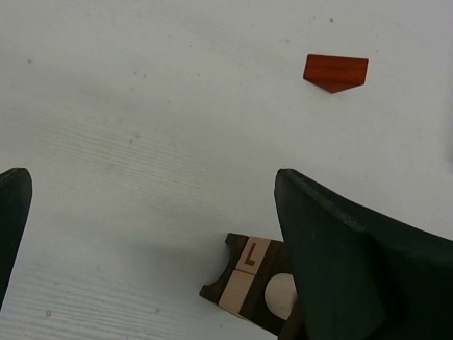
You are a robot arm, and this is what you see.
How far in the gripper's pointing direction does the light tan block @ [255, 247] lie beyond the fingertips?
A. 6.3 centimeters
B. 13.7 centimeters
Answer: A. 6.3 centimeters
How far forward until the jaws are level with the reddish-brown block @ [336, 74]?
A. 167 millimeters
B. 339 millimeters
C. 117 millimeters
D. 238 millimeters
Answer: D. 238 millimeters
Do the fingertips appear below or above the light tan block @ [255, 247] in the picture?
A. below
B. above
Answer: B. above
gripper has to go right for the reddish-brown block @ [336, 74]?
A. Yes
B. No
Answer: A. Yes
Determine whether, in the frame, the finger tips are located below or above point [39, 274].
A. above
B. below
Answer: A. above
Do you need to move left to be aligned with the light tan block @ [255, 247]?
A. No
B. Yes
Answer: A. No
